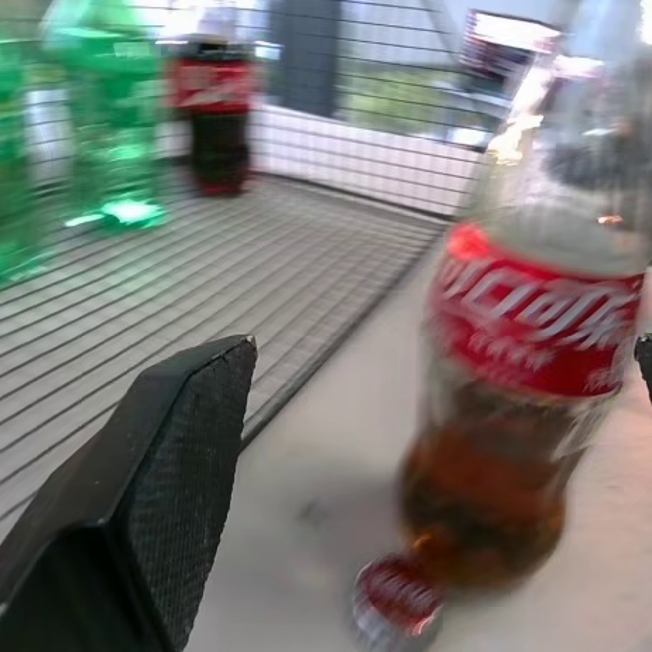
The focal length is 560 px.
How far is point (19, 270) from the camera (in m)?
0.284
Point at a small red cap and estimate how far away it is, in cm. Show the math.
Position in the image: (395, 596)
Edge pixels: (353, 602), (442, 602)
Apparent span = 442 - 353 = 89 px
Physical span ≈ 2.6 cm
Distance from the camera = focal length * physical span / apparent span = 560 * 2.6 / 89 = 16.4 cm
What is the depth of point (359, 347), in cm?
27.1
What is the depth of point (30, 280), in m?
0.289
